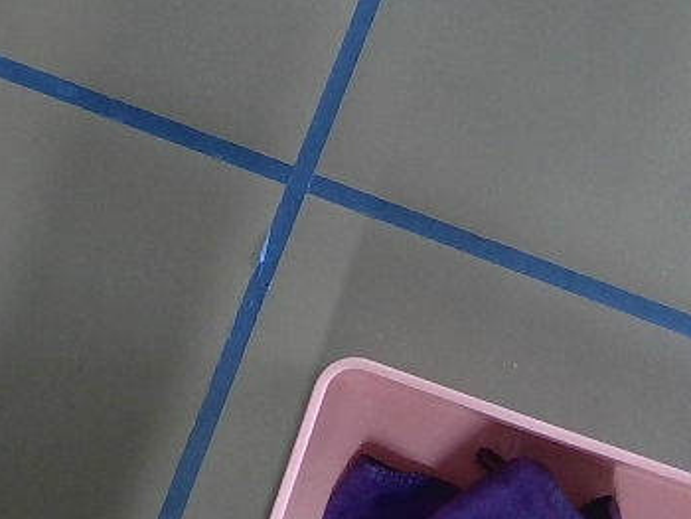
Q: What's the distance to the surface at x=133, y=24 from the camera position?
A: 43.7 centimetres
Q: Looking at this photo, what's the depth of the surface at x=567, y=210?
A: 44.7 centimetres
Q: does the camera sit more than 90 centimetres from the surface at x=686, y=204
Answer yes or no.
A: no
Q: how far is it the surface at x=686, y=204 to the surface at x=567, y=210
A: 5.8 centimetres
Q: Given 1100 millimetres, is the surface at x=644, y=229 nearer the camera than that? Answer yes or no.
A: yes
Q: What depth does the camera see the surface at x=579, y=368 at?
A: 44.4 centimetres
